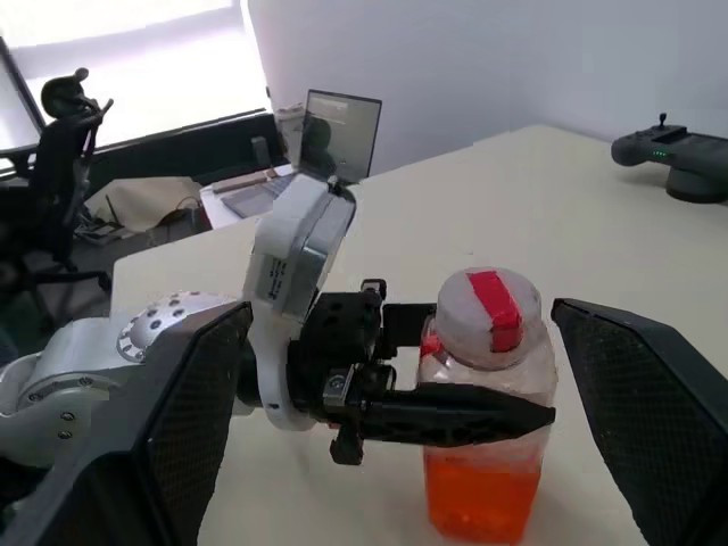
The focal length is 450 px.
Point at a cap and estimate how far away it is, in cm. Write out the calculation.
Location: (489, 306)
Opposite edges: (437, 309), (536, 324)
Apparent size = sqrt((536 - 437)^2 + (324 - 309)^2) = 100 px
True size: about 3.5 cm
Distance = focal length * true size / apparent size = 450 * 3.5 / 100 = 15.8 cm
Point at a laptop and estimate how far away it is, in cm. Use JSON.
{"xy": [339, 122], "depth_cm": 107.2}
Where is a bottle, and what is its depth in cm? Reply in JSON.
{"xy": [486, 336], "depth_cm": 15.3}
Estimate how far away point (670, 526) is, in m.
0.066
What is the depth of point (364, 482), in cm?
28.3
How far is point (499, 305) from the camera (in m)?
0.157
